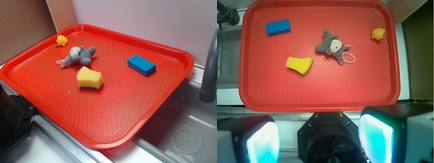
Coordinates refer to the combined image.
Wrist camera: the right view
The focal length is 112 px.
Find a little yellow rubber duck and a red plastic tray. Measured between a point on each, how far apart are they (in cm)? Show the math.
Little yellow rubber duck: pixel (378, 33), depth ≈ 27.8 cm
Red plastic tray: pixel (318, 98), depth ≈ 28.8 cm
Offset across the image ≈ 22.7 cm
Depth offset = 28.8 - 27.8 = 1.0 cm
Straight-line distance = √(offset across the image² + depth offset²) = √(22.7² + 1.0²) = 22.7 cm
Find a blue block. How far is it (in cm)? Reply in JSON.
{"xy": [277, 26], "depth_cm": 28.8}
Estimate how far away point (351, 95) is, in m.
0.289
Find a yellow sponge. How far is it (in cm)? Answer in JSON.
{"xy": [299, 64], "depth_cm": 28.1}
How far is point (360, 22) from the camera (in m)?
0.299
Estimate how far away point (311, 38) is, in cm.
29.5
